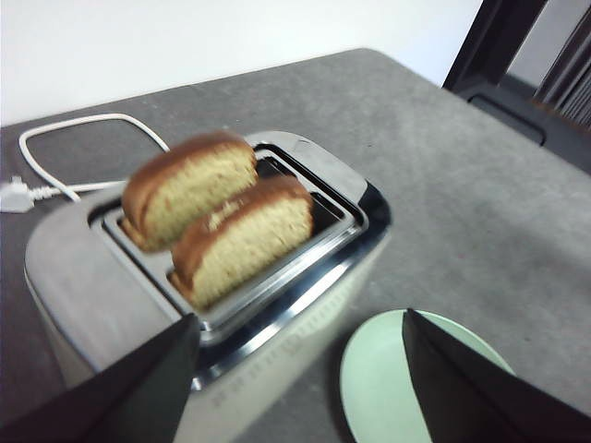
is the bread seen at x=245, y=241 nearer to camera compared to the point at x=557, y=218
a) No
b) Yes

b

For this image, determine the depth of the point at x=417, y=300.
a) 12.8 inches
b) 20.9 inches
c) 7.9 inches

b

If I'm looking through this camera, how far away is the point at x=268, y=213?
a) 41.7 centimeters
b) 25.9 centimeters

b

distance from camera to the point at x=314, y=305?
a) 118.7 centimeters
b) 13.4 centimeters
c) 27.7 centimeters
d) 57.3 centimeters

c

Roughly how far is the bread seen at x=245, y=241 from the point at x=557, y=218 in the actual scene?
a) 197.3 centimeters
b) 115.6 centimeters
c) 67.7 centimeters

c

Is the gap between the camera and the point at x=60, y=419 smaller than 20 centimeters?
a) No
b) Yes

b

